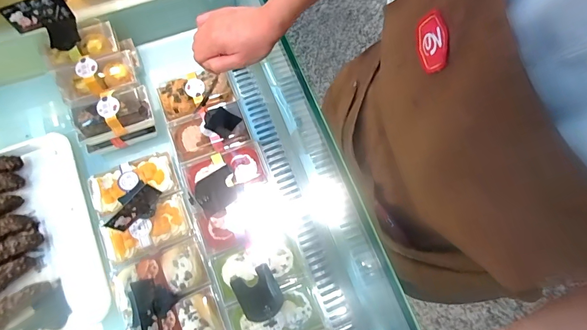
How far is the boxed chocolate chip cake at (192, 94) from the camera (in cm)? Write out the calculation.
Edges: (161, 103), (228, 81)
Physical size ≈ 14.3 cm
Apparent size = sqrt((228 - 161)^2 + (103 - 81)^2) = 71 px
Focal length ≈ 360 px
Distance from the camera = focal length * physical size / apparent size = 360 * 14.3 / 71 = 72.5 cm
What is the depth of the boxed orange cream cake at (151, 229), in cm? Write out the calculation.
Edges: (106, 249), (187, 212)
Physical size ≈ 16.3 cm
Apparent size = sqrt((187 - 106)^2 + (249 - 212)^2) = 89 px
Distance from the camera = focal length * physical size / apparent size = 360 * 16.3 / 89 = 65.9 cm
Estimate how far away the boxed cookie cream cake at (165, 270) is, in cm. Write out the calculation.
Edges: (115, 295), (203, 259)
Physical size ≈ 16.6 cm
Apparent size = sqrt((203 - 115)^2 + (295 - 259)^2) = 95 px
Distance from the camera = focal length * physical size / apparent size = 360 * 16.6 / 95 = 62.9 cm
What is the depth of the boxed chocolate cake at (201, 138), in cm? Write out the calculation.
Edges: (174, 147), (244, 122)
Physical size ≈ 14.5 cm
Apparent size = sqrt((244 - 174)^2 + (147 - 122)^2) = 74 px
Distance from the camera = focal length * physical size / apparent size = 360 * 14.5 / 74 = 70.5 cm
